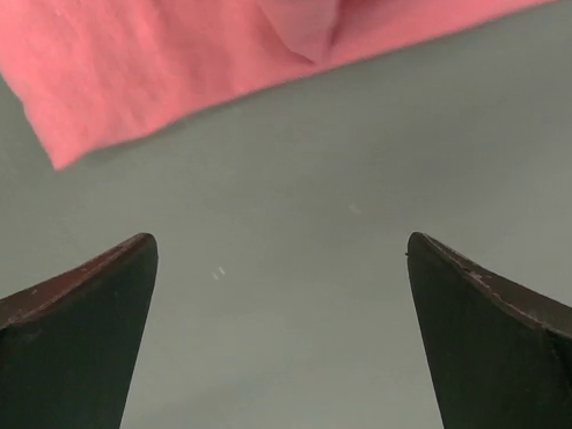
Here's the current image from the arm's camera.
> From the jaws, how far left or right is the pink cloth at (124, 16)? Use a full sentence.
Relative to the jaws, the side-to-side position of the pink cloth at (124, 16) is 6.3 centimeters left.
